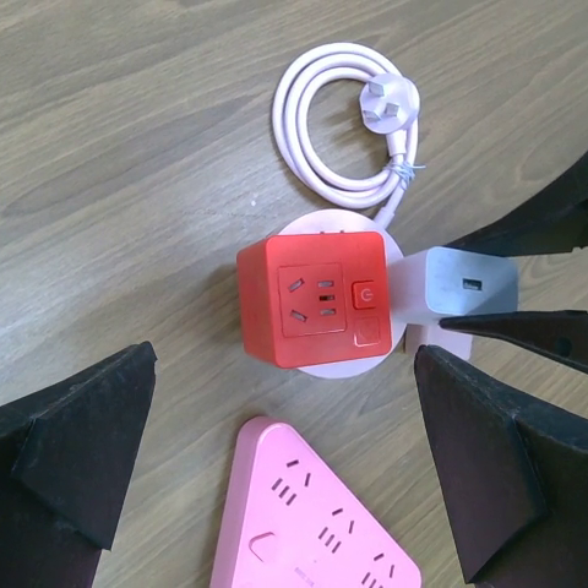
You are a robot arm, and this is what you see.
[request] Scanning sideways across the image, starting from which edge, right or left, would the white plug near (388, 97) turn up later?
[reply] Left.
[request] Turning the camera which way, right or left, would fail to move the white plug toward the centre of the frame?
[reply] Left.
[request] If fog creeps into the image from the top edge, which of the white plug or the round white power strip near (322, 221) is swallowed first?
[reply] The white plug.
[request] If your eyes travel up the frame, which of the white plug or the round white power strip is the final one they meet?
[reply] The white plug.
